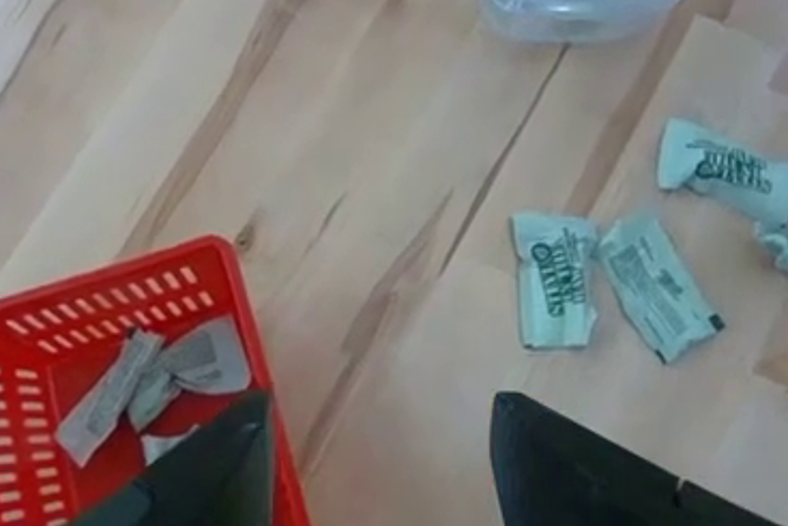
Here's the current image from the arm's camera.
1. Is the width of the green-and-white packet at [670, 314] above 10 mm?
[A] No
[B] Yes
B
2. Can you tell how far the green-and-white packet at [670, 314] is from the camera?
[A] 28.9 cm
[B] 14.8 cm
A
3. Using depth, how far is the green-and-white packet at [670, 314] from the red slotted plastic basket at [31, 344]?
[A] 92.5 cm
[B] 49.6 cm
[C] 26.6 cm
C
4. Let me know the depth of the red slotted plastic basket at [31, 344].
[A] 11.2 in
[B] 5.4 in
A
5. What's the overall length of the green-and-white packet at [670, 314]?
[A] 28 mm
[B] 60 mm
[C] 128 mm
B
